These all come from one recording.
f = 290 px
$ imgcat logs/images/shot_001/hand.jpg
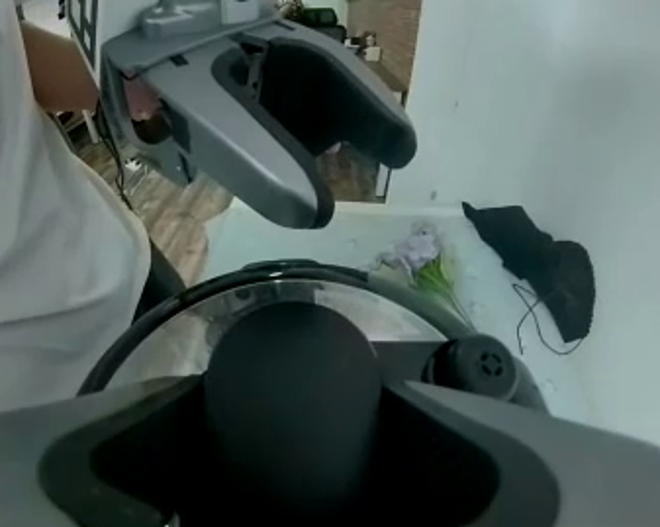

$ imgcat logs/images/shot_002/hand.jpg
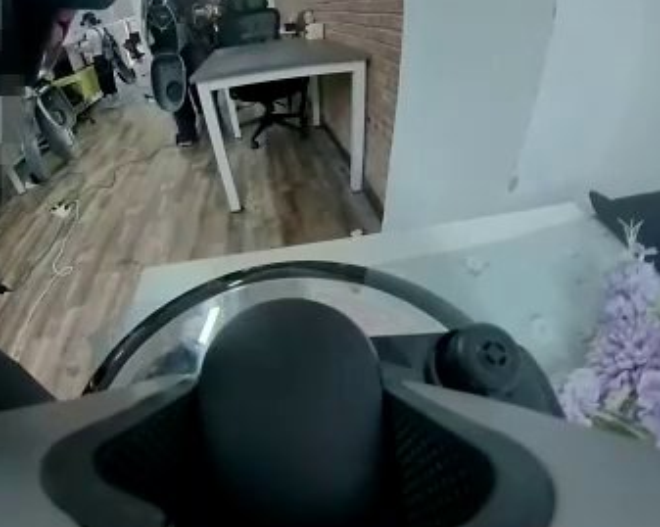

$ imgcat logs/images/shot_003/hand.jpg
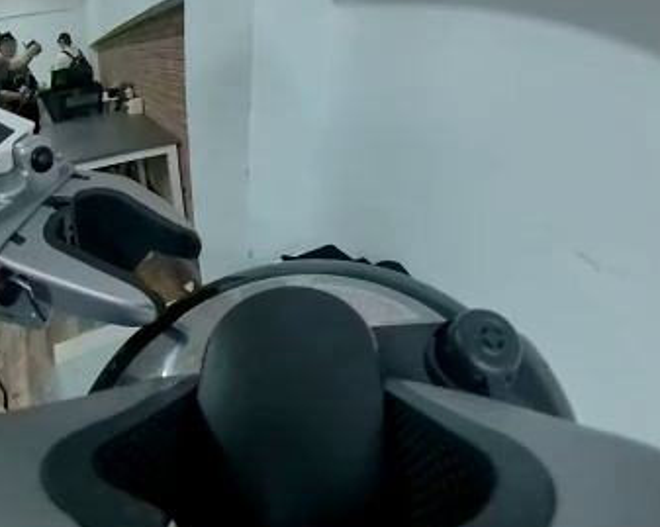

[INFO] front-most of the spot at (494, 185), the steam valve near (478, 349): The steam valve near (478, 349)
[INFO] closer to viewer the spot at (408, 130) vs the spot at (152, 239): The spot at (152, 239)
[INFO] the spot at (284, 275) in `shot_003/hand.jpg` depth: 17 centimeters
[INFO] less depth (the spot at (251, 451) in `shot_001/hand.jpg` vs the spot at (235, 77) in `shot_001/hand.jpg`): The spot at (251, 451) in `shot_001/hand.jpg`
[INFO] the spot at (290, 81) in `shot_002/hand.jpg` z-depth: 186 centimeters
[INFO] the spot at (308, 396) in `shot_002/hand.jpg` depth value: 10 centimeters
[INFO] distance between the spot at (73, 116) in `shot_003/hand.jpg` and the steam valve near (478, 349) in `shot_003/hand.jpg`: 300 centimeters
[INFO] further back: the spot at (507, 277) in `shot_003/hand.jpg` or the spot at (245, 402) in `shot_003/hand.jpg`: The spot at (507, 277) in `shot_003/hand.jpg`
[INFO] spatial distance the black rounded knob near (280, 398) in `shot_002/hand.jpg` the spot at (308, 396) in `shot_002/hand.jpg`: 1 centimeter
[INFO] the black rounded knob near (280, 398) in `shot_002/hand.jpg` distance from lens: 10 centimeters
